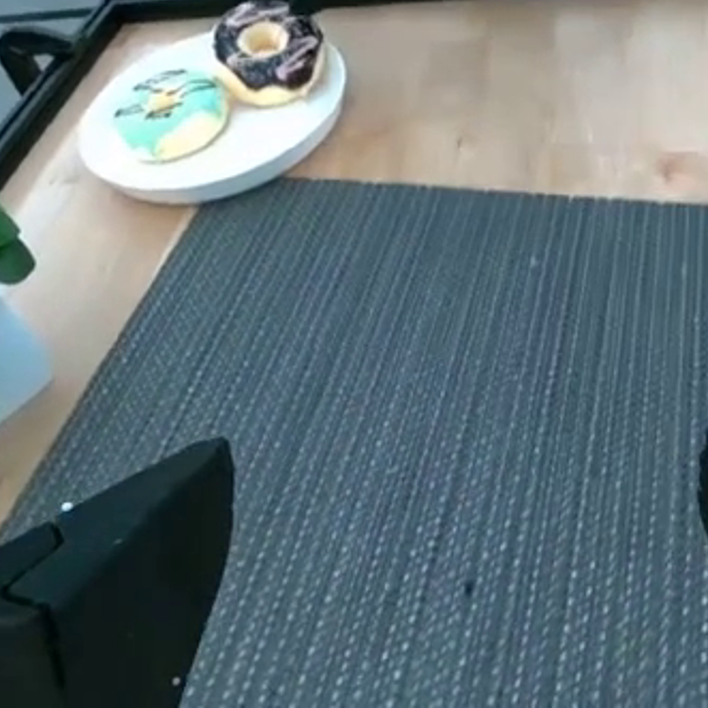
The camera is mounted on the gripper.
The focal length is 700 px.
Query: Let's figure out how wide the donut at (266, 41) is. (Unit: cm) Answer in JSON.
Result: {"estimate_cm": 8.1}
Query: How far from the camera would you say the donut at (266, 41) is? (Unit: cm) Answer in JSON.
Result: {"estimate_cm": 49.7}
